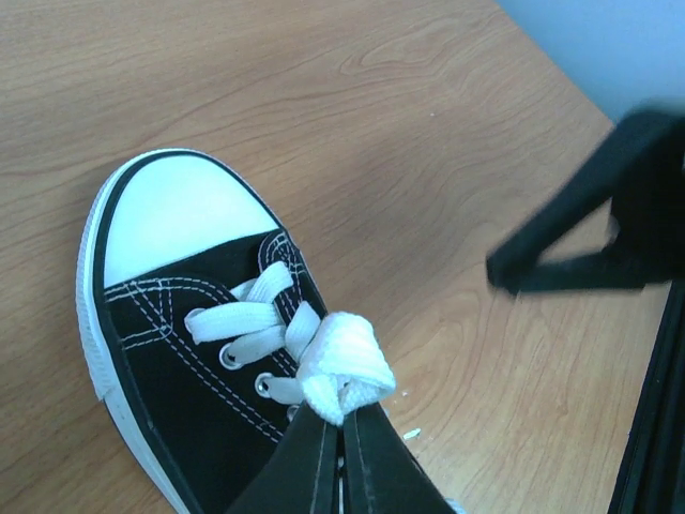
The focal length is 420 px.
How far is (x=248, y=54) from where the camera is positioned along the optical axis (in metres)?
0.280

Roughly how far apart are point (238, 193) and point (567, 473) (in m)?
0.234

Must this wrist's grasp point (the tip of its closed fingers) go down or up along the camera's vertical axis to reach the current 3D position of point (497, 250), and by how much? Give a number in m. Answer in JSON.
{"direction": "up", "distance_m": 0.037}

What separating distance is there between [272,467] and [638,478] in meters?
0.297

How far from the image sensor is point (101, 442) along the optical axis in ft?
0.495

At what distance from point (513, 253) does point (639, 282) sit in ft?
0.191

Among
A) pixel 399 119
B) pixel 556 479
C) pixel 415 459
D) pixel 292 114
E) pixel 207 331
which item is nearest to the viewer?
pixel 207 331

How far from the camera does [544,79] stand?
46.7 cm

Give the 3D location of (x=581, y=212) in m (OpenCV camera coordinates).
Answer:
(0.077, -0.015, 0.132)

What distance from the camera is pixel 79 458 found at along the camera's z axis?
0.146 metres

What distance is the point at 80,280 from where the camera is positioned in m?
0.149

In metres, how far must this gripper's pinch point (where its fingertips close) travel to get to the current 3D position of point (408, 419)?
0.125

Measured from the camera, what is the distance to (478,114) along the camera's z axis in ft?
1.217

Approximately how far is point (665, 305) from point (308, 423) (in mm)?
406

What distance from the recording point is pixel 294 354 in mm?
145

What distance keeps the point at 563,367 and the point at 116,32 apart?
343 millimetres

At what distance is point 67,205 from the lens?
0.605ft

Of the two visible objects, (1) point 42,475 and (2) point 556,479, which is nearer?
(1) point 42,475

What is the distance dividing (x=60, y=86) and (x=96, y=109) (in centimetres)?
2.1

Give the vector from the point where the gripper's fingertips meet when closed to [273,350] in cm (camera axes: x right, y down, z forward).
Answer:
(-2.3, -0.3, 5.1)

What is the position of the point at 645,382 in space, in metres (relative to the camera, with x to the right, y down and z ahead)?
(0.223, 0.089, 0.300)

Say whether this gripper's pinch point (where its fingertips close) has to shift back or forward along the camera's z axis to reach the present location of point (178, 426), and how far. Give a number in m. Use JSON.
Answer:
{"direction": "forward", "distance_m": 0.044}

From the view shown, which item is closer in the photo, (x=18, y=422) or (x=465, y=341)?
(x=18, y=422)

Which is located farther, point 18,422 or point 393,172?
point 393,172

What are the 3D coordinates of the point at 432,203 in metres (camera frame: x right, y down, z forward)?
(0.065, -0.038, 0.289)

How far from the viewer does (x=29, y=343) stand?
15.5 cm

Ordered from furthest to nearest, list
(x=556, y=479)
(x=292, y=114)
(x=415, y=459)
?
1. (x=292, y=114)
2. (x=556, y=479)
3. (x=415, y=459)
